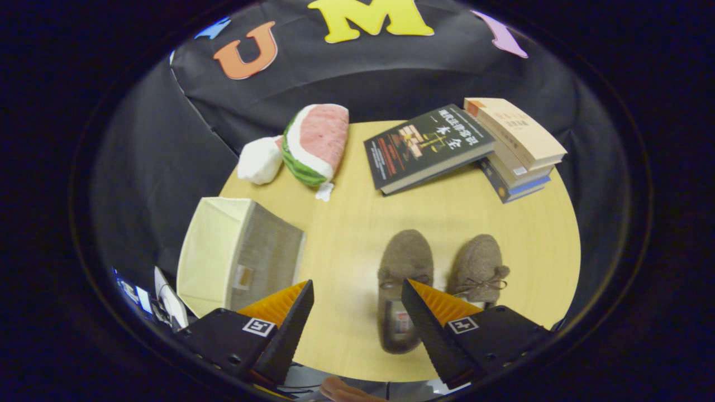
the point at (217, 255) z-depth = 300 millimeters
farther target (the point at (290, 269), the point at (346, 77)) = the point at (346, 77)
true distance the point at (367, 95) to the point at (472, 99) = 360 millimeters
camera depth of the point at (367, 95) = 530 millimeters
